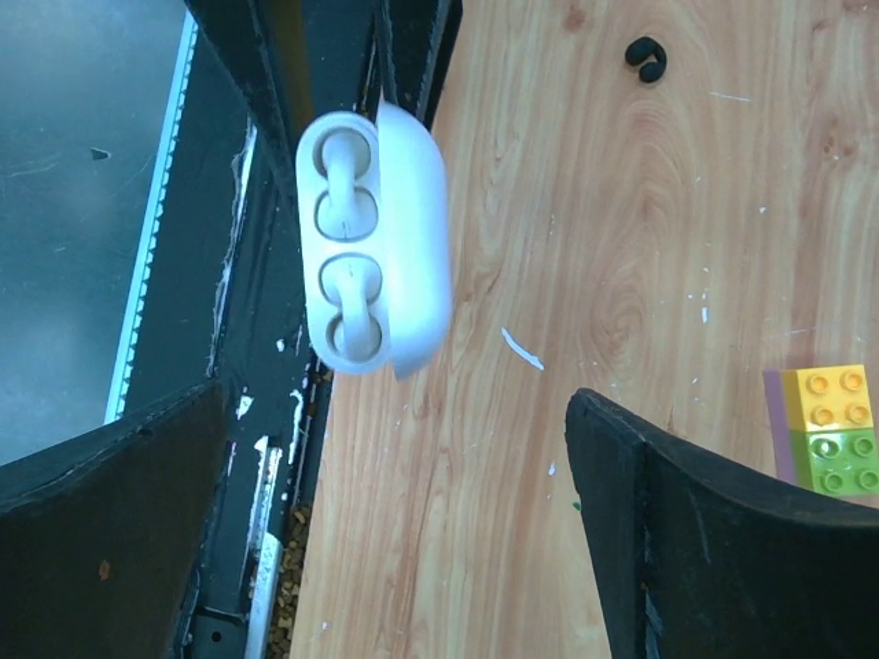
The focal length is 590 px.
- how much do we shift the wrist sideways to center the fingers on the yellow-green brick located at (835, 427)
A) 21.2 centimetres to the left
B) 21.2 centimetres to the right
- B
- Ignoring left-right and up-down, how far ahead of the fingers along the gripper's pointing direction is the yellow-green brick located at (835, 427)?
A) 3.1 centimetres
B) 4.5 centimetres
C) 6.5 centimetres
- C
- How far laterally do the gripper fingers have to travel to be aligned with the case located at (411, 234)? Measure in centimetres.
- 0.5 centimetres to the right
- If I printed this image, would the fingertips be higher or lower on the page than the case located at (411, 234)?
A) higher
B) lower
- B
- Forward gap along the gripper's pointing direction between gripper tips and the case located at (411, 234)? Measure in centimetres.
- 1.7 centimetres
